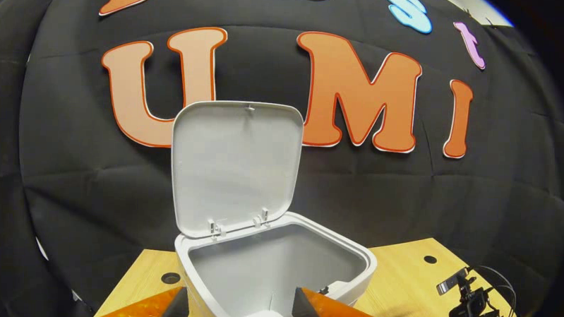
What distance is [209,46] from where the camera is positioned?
436 mm

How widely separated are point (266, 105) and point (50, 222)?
74.4cm

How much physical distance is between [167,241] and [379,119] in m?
0.731

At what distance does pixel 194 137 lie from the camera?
0.267 metres

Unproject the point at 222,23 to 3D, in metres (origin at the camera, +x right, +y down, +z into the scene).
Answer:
(-0.121, -0.379, 0.446)

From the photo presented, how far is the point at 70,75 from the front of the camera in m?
0.379

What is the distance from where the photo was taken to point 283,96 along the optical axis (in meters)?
0.513

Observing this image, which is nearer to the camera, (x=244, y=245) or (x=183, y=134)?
(x=183, y=134)

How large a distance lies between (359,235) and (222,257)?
1.576 ft

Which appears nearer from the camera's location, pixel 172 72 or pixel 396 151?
pixel 172 72

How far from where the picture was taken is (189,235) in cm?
28.7

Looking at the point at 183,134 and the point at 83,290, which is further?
the point at 83,290

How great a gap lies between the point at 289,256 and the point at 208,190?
0.767 feet

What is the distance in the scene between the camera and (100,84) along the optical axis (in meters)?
0.418

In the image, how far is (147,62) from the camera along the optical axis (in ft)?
1.433

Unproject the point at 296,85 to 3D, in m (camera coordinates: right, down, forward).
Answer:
(0.039, -0.195, 0.512)

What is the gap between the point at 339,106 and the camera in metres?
0.547

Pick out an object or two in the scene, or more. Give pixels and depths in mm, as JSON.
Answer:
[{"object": "white bin", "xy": [274, 273], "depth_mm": 421}]
